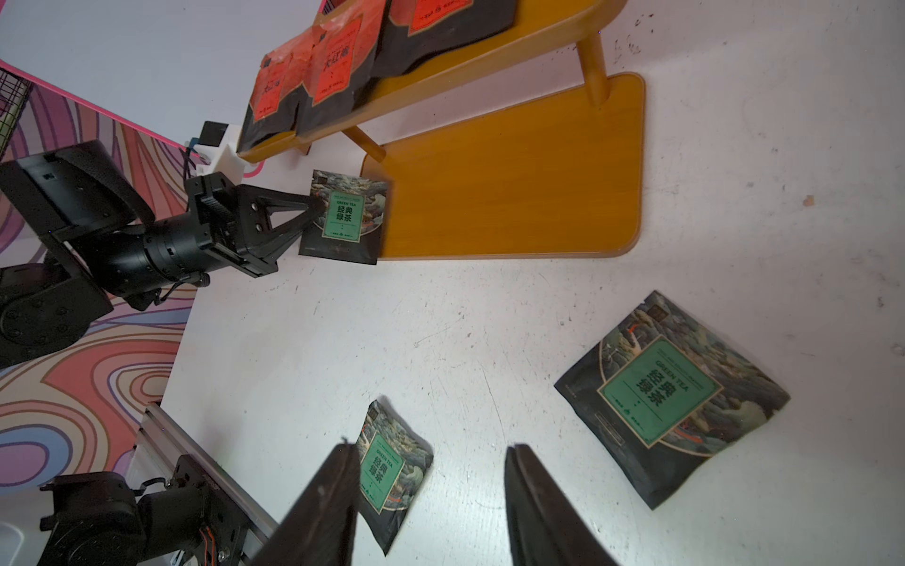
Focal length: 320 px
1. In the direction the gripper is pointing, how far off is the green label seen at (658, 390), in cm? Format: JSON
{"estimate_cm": 7.9}
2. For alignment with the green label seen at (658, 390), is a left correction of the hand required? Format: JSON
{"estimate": false}
